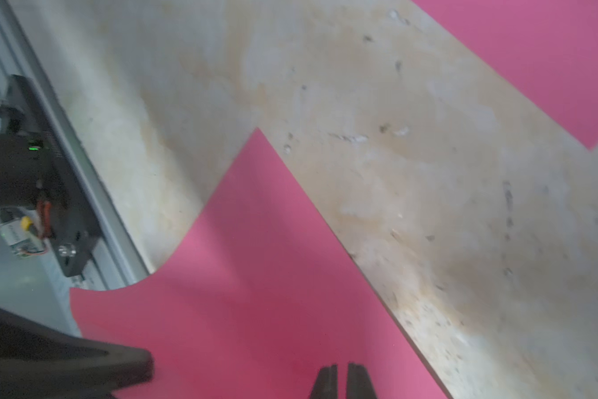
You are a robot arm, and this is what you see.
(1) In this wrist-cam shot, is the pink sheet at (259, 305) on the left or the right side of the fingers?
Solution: Left
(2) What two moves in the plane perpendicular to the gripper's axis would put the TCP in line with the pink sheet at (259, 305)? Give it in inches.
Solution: 2.1 in left; 1.9 in down
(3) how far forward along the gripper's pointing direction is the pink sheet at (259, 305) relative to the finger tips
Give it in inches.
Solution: Approximately 2.9 in
